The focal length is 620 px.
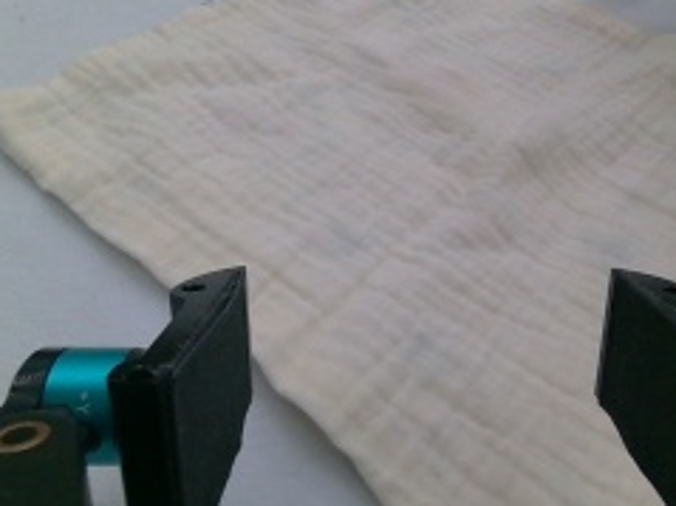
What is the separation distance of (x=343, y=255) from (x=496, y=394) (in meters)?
0.068

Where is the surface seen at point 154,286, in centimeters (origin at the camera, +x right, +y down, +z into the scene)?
(-5.7, 1.1, 19.4)

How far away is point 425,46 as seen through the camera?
30.1 centimetres

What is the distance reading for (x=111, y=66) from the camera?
267 mm

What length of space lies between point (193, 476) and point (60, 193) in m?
0.167

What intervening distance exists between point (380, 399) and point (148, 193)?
0.362 feet

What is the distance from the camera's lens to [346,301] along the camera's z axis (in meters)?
0.195

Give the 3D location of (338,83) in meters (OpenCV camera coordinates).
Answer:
(0.000, -0.074, 0.273)

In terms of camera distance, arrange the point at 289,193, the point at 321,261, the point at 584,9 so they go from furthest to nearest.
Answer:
the point at 584,9, the point at 289,193, the point at 321,261

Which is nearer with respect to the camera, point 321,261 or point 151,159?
point 321,261

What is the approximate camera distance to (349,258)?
20.7 centimetres

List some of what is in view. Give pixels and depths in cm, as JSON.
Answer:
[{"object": "cloth", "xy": [448, 210], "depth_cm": 22.6}]

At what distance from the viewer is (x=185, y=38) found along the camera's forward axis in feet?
0.940

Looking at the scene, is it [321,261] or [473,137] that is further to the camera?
[473,137]

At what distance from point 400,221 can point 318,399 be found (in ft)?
0.253

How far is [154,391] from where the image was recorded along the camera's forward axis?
7.0 cm

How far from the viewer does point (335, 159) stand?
240 millimetres

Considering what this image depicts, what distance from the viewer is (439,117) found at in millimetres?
263
